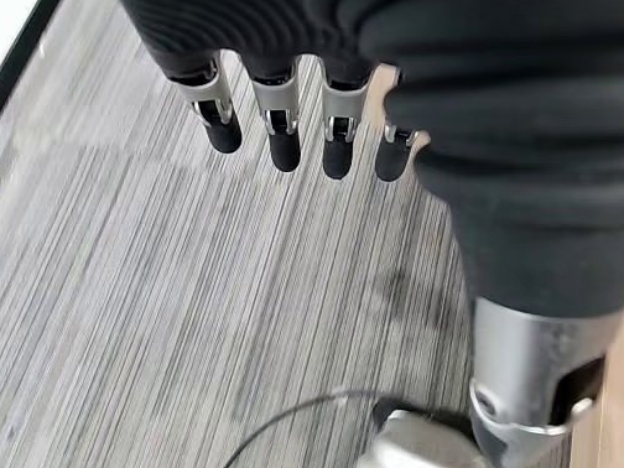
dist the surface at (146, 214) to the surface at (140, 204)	3 centimetres
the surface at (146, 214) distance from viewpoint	77 centimetres
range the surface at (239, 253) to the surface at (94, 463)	41 centimetres
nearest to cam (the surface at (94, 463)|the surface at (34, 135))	the surface at (94, 463)
